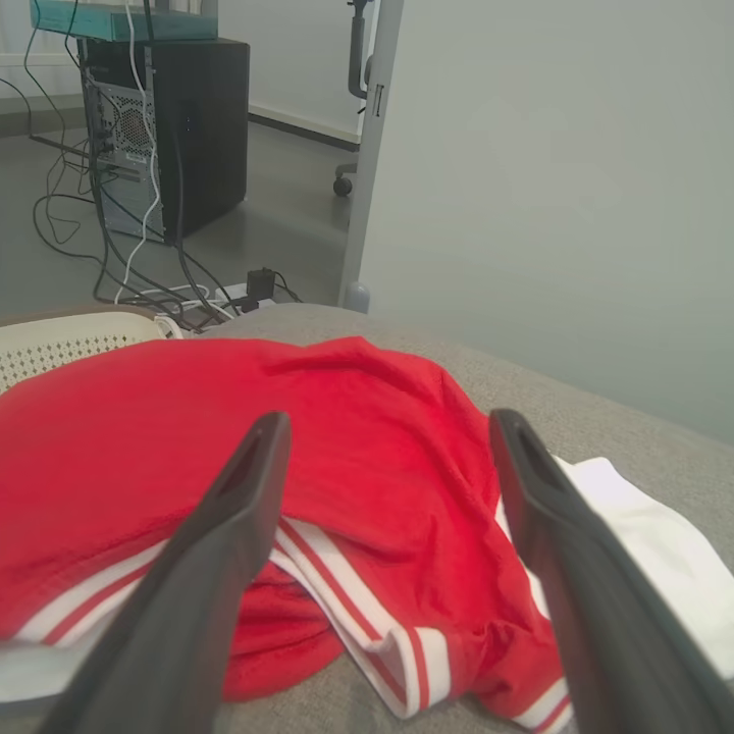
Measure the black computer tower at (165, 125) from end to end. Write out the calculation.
Real span ≈ 43.0 cm
Edges: (165, 42), (167, 236)
Apparent span = √((167 − 165)² + (236 − 42)²) = 194 px
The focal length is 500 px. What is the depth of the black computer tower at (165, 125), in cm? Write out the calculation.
Distance = focal length × real span / apparent span = 500 × 43.0 / 194 = 110.8 cm
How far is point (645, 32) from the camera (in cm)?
47.0
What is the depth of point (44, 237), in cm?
125.3
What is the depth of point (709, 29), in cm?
44.9
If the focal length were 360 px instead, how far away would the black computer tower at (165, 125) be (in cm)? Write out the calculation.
Distance = focal length × real span / apparent span = 360 × 43.0 / 194 = 79.8 cm
